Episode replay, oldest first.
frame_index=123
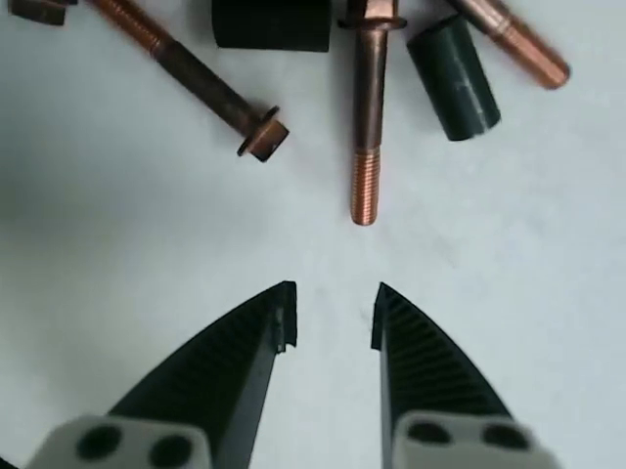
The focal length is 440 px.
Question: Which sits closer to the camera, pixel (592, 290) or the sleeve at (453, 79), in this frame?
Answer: the sleeve at (453, 79)

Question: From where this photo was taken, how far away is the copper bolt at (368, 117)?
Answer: The camera is 14.2cm from the copper bolt at (368, 117).

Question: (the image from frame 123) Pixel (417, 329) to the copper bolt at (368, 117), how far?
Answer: Roughly 7.0cm in a straight line.

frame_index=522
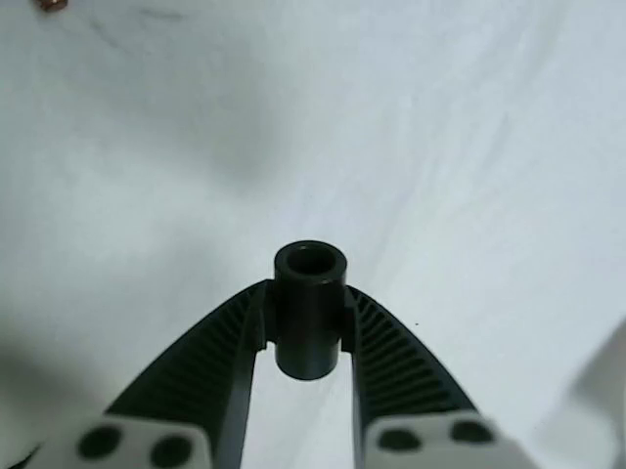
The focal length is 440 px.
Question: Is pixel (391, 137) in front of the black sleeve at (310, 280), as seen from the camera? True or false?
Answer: False

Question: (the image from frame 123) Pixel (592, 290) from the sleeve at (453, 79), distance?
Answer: Estimated: 10.6cm.

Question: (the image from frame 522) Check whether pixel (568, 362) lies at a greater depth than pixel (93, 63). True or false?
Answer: True

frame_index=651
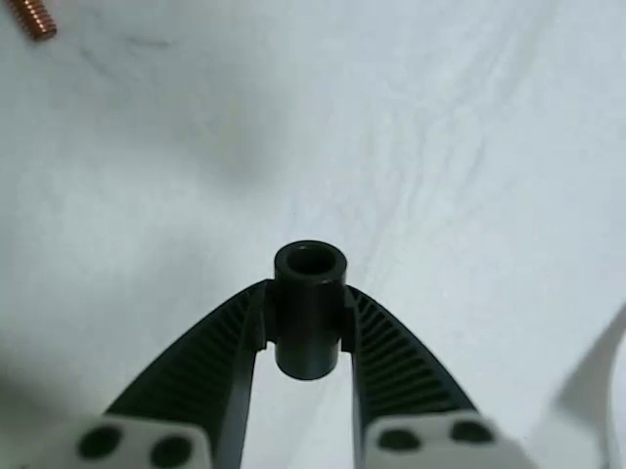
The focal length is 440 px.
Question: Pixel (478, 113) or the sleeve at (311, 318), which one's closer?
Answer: The sleeve at (311, 318), it seems.

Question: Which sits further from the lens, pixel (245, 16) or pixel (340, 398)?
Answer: The more distant is pixel (340, 398).

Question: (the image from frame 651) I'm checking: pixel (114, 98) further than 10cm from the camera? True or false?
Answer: True

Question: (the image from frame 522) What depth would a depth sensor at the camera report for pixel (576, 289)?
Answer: Maybe 18.9cm.

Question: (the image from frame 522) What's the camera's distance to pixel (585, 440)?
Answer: Its depth is about 21.7cm.

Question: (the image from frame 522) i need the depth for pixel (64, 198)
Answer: 16.9cm.

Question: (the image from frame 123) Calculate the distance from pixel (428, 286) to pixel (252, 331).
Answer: Looks like 9.2cm.

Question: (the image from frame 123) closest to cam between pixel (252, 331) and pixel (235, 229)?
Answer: Pixel (252, 331), by the look of it.

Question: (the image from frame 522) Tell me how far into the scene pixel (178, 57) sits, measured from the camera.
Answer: The camera is 15.4cm from pixel (178, 57).

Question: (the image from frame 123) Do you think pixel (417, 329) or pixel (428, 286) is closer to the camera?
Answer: That's pixel (417, 329).

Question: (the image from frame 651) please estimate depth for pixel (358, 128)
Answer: About 16.7cm.

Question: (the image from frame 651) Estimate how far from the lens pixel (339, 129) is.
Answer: Roughly 16.7cm.

